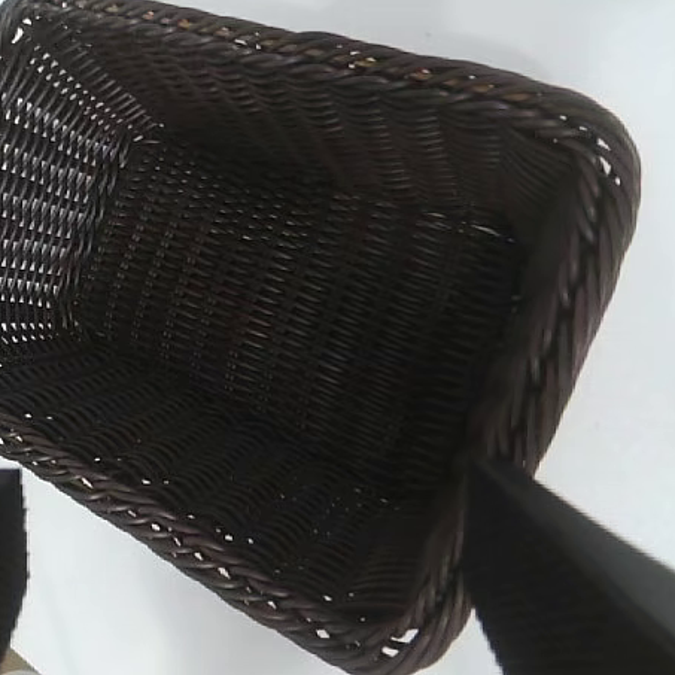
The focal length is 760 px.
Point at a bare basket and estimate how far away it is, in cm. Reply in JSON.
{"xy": [255, 358], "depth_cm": 36.7}
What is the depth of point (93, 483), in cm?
29.3
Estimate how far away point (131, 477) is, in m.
0.297
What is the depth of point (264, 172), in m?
0.384
